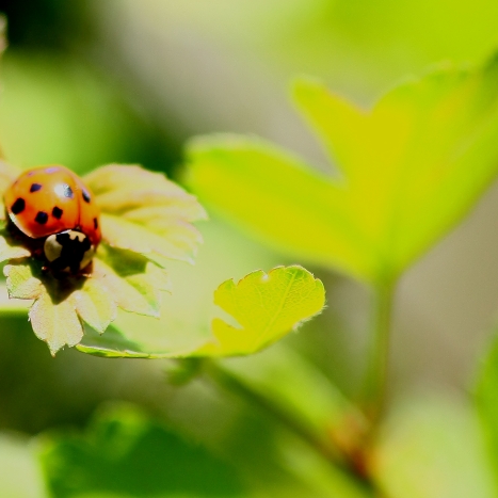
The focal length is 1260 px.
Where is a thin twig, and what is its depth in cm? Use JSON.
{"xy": [379, 357], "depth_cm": 8.0}
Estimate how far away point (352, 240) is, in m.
0.08
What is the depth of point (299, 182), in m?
0.07
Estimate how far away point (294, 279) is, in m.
0.06
